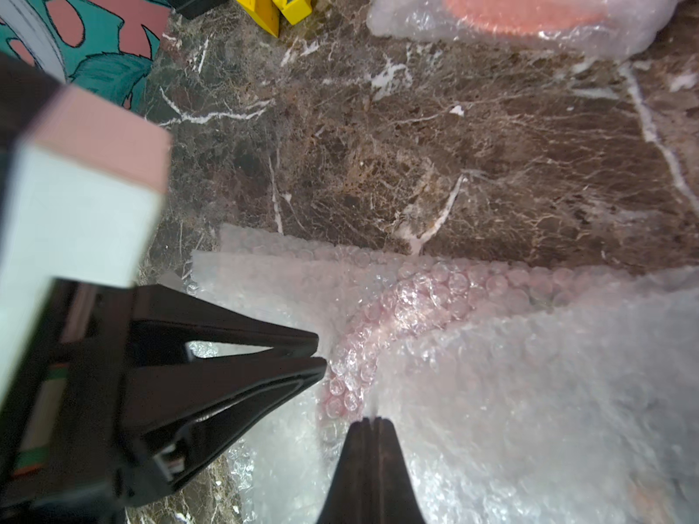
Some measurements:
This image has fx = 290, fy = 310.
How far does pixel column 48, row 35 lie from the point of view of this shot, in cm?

Roughly 40.5 cm from the viewpoint.

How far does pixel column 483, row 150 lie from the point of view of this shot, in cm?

Roughly 16.9 cm from the viewpoint.

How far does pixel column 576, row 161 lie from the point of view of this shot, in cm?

Roughly 14.3 cm from the viewpoint.

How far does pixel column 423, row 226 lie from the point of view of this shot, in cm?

Roughly 18.2 cm from the viewpoint.

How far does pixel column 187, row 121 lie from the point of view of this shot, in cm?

Roughly 35.4 cm from the viewpoint.

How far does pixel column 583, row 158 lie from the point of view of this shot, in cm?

Roughly 14.2 cm from the viewpoint.

